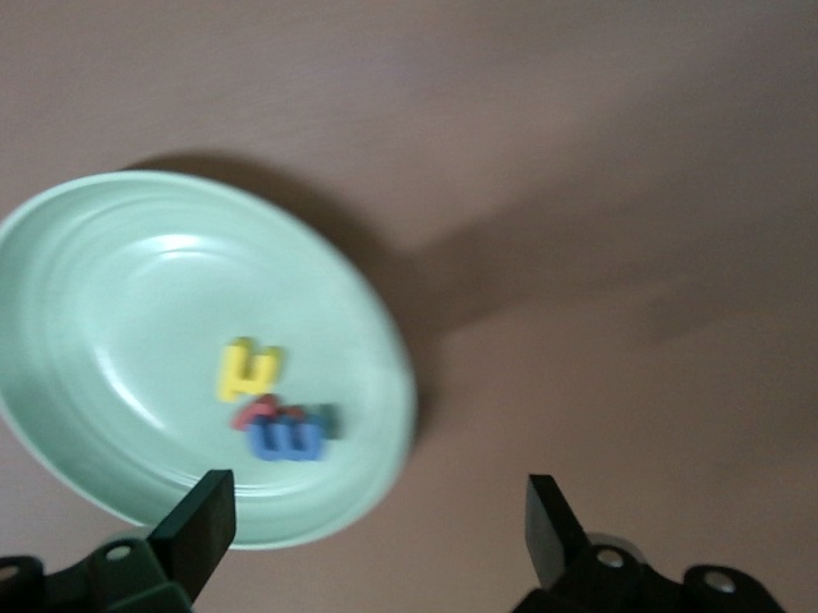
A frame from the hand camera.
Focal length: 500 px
Only counting the approach direction, the green plate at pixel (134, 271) is forward of the fingertip plane by 63 millimeters.
The sideways correction needed to align the end effector with the green plate is 114 millimeters to the left.
In the eye-in-hand camera, the up/down gap between the gripper's aim and the green plate is 75 millimeters up.
